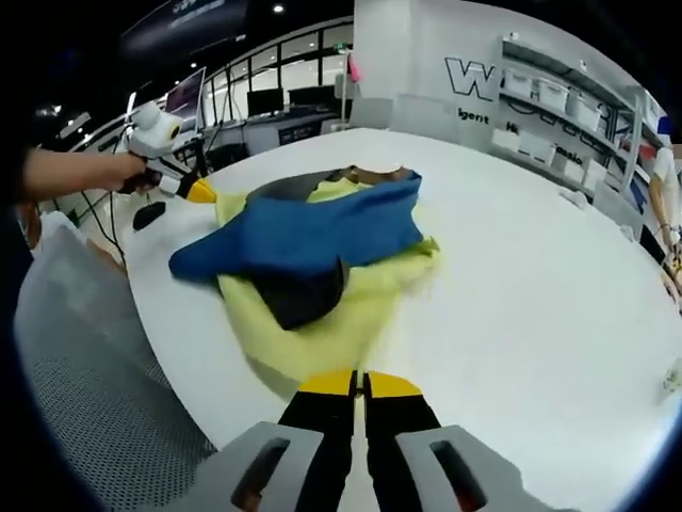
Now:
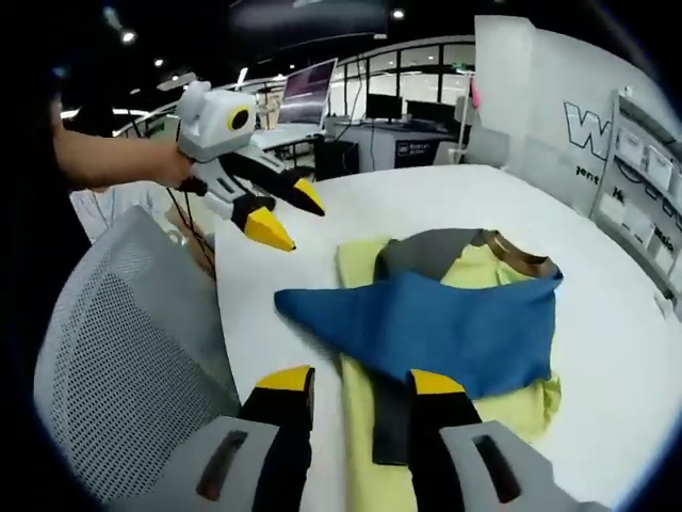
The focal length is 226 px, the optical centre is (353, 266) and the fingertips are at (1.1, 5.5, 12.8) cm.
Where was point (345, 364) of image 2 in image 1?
[223, 282]
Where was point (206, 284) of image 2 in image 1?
[119, 278]
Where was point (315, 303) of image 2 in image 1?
[198, 251]
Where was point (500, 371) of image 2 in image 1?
[367, 244]
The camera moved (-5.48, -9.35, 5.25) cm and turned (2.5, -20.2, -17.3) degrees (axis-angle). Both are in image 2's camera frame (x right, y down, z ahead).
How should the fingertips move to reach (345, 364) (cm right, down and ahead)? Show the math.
In image 1: (223, 282)
Lens distortion: too large to triangulate
Estimated depth ≈ 18.6 cm
Right of the camera ≈ -0.6 cm
Down from the camera ≈ 8.6 cm
From the fingertips = (right, down, depth) − fingertips = (-0.6, 8.6, 18.6) − (1.1, 5.5, 12.8) = (-1.7, 3.1, 5.8) cm
Is that point where the fingertips would close? no
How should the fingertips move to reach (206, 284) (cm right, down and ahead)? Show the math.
In image 1: (119, 278)
Lens distortion: too large to triangulate
Estimated depth ≈ 26.8 cm
Right of the camera ≈ -20.6 cm
Down from the camera ≈ 2.5 cm
From the fingertips = (right, down, depth) − fingertips = (-20.6, 2.5, 26.8) − (1.1, 5.5, 12.8) = (-21.7, -3.0, 14.0) cm
Is that point where the fingertips would close? no
